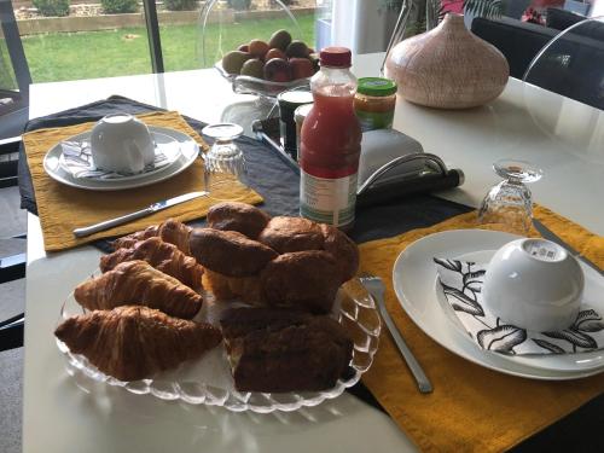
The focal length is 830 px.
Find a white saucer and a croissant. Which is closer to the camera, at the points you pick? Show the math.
White saucer: at (127, 181), depth ~ 129.1 cm
Croissant: at (135, 341), depth ~ 87.3 cm
Comparison: 87.3 < 129.1
Closer: croissant
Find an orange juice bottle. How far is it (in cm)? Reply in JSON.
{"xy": [331, 144], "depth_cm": 108.4}
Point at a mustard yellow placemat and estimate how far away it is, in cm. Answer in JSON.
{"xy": [110, 204], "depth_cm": 125.4}
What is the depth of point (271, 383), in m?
0.871
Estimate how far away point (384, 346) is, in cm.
96.6
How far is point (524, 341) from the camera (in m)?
0.940
